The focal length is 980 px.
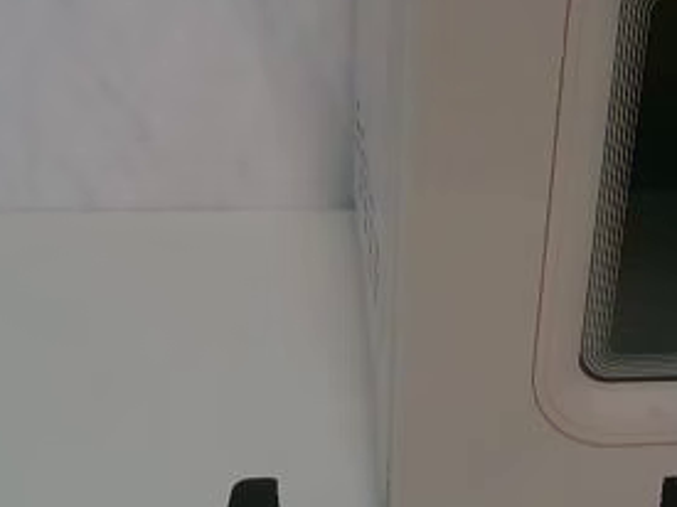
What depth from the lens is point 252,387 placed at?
0.43m

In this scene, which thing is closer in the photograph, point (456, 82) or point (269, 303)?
point (456, 82)

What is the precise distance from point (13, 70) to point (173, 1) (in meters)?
0.10

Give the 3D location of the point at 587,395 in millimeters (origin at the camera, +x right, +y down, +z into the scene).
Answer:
(74, 42, 288)

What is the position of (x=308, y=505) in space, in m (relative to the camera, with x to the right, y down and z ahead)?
(-0.010, 0.092, 0.367)

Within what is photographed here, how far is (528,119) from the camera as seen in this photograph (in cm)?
24.5

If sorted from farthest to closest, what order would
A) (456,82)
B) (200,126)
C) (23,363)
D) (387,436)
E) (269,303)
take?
(200,126) → (269,303) → (23,363) → (387,436) → (456,82)

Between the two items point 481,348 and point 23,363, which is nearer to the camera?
point 481,348

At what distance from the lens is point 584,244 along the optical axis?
265 mm

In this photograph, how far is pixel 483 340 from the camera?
27.7 cm

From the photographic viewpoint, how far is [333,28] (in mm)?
529

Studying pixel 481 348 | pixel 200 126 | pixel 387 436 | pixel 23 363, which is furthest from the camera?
pixel 200 126

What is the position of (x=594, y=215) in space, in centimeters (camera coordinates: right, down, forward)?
(6.9, -1.0, 26.1)

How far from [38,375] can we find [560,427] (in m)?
0.24

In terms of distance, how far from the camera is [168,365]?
1.458 ft

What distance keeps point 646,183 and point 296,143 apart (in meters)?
0.33

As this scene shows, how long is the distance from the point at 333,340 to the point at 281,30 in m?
0.18

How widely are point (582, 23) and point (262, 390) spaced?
24.4 cm

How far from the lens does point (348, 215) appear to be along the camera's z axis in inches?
22.62

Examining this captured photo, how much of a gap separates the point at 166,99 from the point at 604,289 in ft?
1.11

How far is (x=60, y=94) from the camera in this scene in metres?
0.55

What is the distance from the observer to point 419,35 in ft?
0.77

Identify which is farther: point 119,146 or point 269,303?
point 119,146
